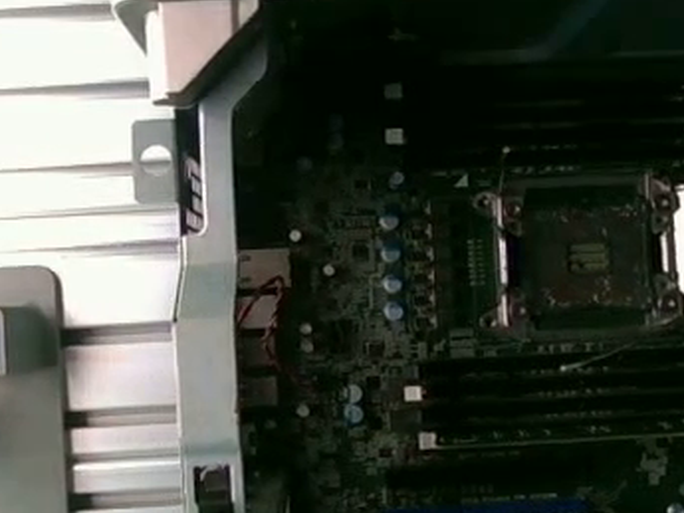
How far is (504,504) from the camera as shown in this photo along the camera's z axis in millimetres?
356

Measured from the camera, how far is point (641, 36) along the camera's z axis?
346 millimetres

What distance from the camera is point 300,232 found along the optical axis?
1.180 feet

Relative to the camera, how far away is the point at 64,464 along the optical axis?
37.0 cm

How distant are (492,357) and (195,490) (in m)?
0.186

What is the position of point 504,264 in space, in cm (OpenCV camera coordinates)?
(7.4, 0.4, 36.1)

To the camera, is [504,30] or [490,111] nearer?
[504,30]

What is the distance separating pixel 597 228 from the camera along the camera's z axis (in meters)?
0.365

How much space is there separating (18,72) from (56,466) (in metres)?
0.192

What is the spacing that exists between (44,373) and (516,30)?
0.867 ft

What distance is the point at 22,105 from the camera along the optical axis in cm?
38.3

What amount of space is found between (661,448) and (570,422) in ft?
0.150

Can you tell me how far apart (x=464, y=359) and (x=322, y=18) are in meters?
0.163

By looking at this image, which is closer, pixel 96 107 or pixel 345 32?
pixel 345 32

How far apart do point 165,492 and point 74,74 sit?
208mm

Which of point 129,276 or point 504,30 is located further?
point 129,276

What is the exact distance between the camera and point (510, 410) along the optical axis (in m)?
0.358

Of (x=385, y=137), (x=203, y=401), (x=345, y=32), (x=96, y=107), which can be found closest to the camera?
(x=203, y=401)

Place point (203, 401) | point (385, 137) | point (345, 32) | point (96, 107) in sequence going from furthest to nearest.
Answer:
point (96, 107), point (385, 137), point (345, 32), point (203, 401)

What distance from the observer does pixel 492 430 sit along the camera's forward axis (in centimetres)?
35.7

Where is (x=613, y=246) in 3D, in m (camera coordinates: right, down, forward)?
(0.125, -0.004, 0.365)

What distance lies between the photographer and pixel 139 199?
0.228 m

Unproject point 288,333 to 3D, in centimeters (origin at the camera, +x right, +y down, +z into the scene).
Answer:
(-2.4, 3.5, 35.4)
